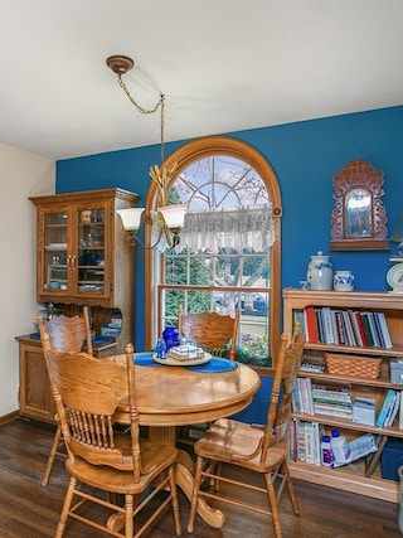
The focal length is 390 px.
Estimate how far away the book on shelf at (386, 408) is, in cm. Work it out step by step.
Edges: (394, 390), (382, 427)
Real span ~ 26.3 cm
Span in the image = sqrt((394 - 382)**2 + (427 - 390)**2) = 39 px
Distance from the camera = focal length * real span / span in the image = 390 * 26.3 / 39 = 263.0 cm
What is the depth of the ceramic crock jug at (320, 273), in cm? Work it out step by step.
Edges: (319, 250), (319, 290)
Real span ~ 29.1 cm
Span in the image = 290 - 250 = 40 px
Distance from the camera = focal length * real span / span in the image = 390 * 29.1 / 40 = 283.7 cm
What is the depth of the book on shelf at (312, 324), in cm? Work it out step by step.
Edges: (309, 307), (312, 343)
Real span ~ 25.9 cm
Span in the image = sqrt((312 - 309)**2 + (343 - 307)**2) = 36 px
Distance from the camera = focal length * real span / span in the image = 390 * 25.9 / 36 = 280.6 cm
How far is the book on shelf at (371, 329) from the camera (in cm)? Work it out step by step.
Edges: (367, 311), (378, 347)
Real span ~ 25.2 cm
Span in the image = sqrt((378 - 367)**2 + (347 - 311)**2) = 38 px
Distance from the camera = focal length * real span / span in the image = 390 * 25.2 / 38 = 258.6 cm
